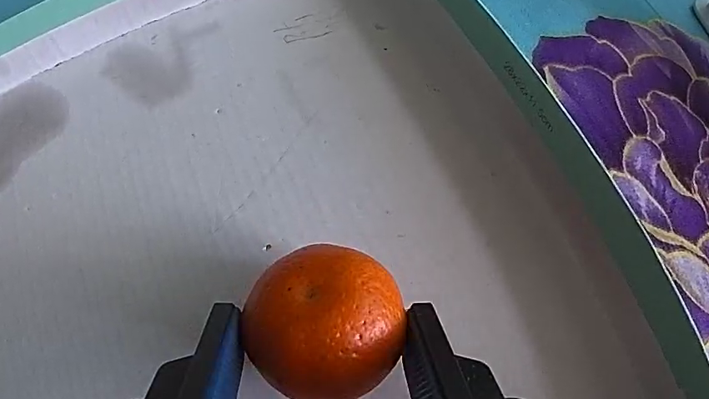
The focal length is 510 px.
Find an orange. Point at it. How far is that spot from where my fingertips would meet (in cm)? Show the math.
Where the fingertips would meet: at (321, 327), depth: about 12.9 cm
Orange: at (322, 319), depth: about 10.6 cm
Forward = object depth - fingertip depth = 10.6 - 12.9 = -2.3 cm
Right of the fingertips: about 0.0 cm
Down from the fingertips: about -0.9 cm
Distance = sqrt(forward^2 + right^2 + down^2) = sqrt((-2.3)^2 + 0.0^2 + (-0.9)^2) = 2.5 cm
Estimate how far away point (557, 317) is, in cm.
13.2
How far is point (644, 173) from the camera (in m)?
0.15
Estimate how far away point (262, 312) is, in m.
0.11
